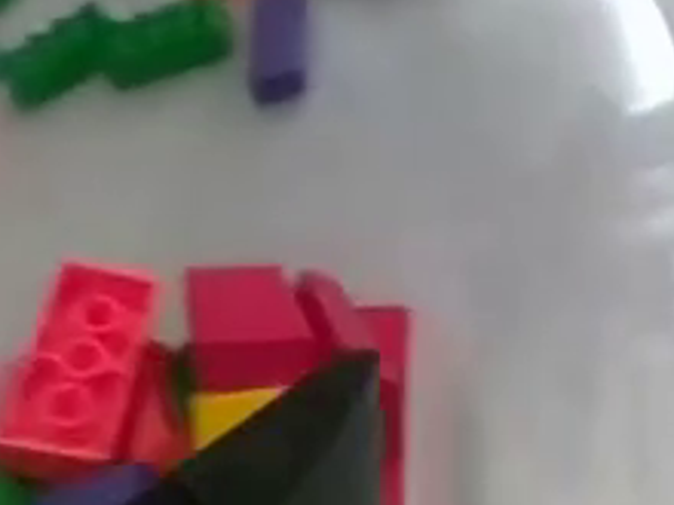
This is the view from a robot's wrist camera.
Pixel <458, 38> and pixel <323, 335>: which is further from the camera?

Pixel <458, 38>

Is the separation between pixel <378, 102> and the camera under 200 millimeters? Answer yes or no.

No

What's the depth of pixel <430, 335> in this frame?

354 millimeters

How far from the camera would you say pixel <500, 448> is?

315 millimeters

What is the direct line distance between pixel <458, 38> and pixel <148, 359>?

216 millimeters

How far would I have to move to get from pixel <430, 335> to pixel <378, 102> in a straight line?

133 millimeters

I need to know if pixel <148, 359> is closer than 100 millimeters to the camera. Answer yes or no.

No

